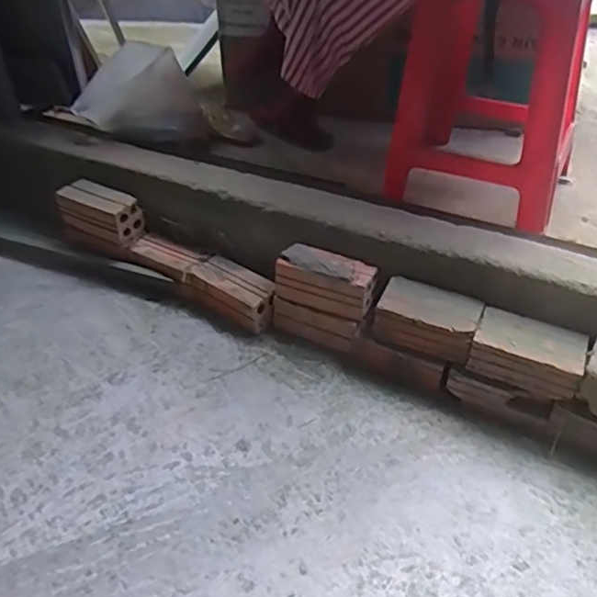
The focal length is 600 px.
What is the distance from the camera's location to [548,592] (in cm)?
77.4

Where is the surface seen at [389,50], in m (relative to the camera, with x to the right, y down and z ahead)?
(0.204, -0.552, 1.305)

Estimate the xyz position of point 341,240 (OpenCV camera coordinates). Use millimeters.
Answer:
(78, -105, 1070)

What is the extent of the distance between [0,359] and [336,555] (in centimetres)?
69.7

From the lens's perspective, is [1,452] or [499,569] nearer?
[499,569]

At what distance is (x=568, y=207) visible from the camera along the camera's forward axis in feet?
3.87

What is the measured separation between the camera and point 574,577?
788mm

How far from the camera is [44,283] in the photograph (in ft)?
4.20

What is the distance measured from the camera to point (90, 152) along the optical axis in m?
1.30

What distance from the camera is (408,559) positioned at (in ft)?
2.67

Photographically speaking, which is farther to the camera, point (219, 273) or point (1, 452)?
point (219, 273)

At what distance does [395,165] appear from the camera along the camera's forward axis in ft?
4.01

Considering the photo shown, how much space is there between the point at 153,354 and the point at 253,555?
0.43 m

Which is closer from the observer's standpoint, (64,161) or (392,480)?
(392,480)

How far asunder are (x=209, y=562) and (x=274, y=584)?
0.09 meters

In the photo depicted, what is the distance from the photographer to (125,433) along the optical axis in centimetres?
99.2

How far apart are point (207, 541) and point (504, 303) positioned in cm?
58.9

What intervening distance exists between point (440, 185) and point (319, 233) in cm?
27.0

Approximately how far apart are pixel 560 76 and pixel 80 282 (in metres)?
1.00

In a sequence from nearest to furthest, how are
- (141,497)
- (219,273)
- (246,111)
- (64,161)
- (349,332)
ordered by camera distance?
(141,497)
(349,332)
(219,273)
(64,161)
(246,111)

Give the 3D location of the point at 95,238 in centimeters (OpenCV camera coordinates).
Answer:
(-42.5, -12.7, 128.6)

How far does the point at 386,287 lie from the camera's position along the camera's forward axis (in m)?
1.04

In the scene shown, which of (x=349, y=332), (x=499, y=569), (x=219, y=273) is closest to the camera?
(x=499, y=569)
